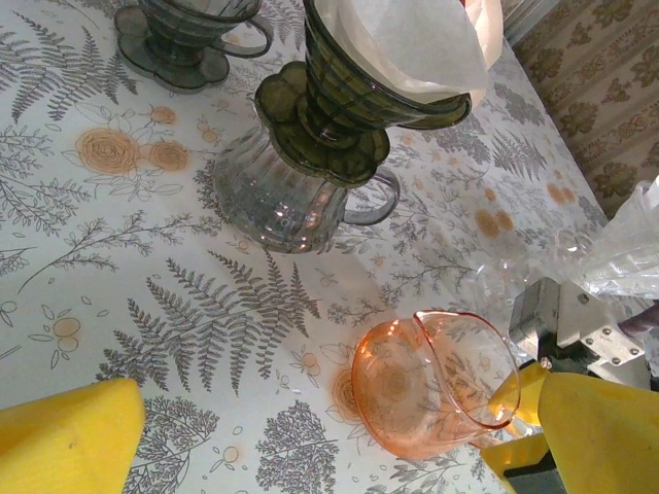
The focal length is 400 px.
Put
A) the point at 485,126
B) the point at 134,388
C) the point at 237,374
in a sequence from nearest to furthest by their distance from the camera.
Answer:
the point at 134,388
the point at 237,374
the point at 485,126

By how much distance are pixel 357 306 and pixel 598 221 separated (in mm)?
540

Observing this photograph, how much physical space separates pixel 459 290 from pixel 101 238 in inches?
12.78

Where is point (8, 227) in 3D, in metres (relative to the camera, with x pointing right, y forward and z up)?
(-0.192, 0.234, 0.012)

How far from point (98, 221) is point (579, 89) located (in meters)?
0.86

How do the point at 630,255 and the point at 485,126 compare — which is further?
the point at 485,126

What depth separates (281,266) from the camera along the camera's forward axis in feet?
1.04

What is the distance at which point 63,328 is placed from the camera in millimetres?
227

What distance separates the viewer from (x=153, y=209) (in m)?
0.28

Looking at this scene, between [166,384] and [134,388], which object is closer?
[134,388]

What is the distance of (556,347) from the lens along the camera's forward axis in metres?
0.20

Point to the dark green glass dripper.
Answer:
(340, 114)

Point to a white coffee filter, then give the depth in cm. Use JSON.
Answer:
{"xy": [402, 42], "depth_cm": 24.2}

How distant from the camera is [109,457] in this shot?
8.1cm

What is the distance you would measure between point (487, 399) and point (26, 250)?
300mm

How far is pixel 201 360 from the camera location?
0.26 meters

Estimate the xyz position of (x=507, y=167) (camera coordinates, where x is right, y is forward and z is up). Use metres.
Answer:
(0.254, 0.582, 0.117)

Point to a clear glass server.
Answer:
(289, 189)

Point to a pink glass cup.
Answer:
(432,382)

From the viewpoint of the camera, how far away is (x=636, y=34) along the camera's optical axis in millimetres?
692

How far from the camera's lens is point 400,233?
1.327 ft
